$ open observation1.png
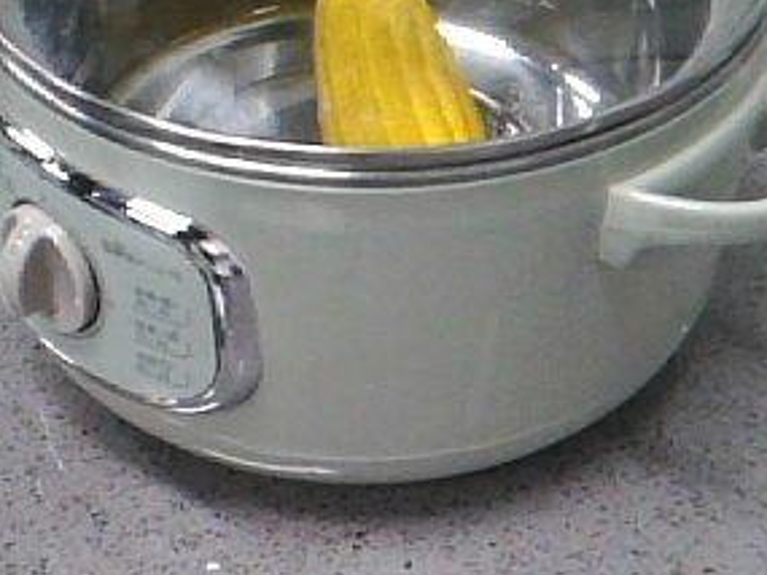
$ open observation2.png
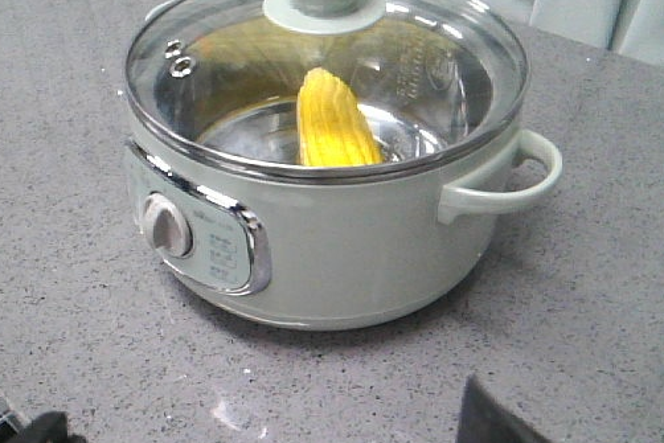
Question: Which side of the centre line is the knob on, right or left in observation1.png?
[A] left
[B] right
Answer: [A]

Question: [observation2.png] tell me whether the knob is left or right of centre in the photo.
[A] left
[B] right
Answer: [A]

